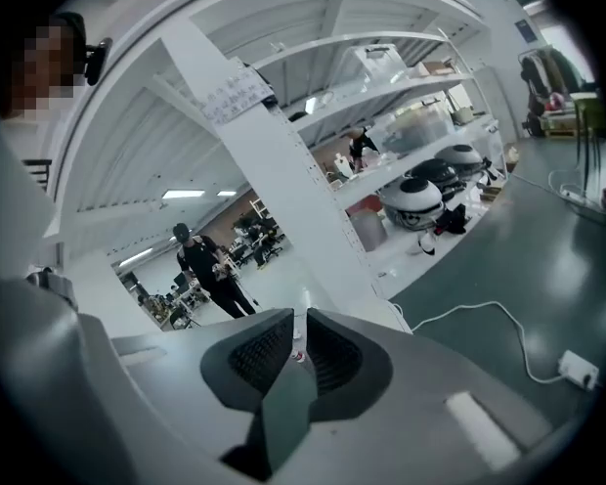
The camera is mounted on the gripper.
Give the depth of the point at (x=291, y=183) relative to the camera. approximately 56 cm
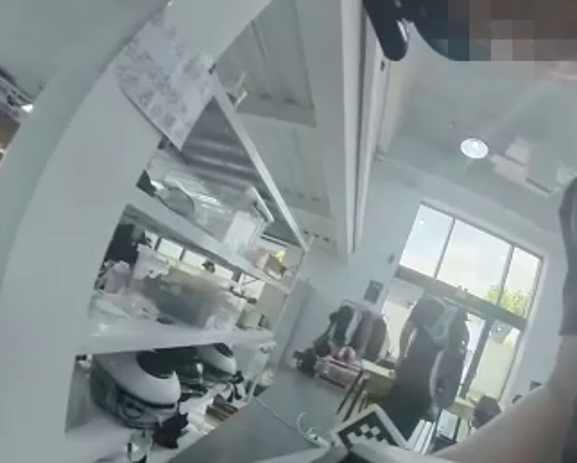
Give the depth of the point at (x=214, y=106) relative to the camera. approximately 100 cm
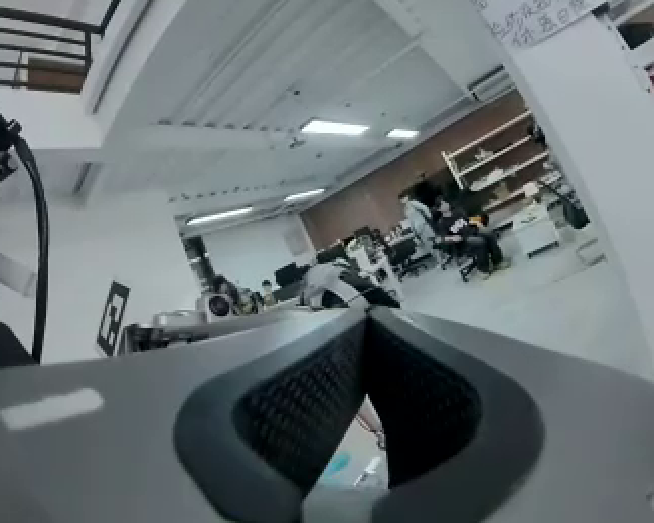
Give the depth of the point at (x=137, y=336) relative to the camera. approximately 21 cm
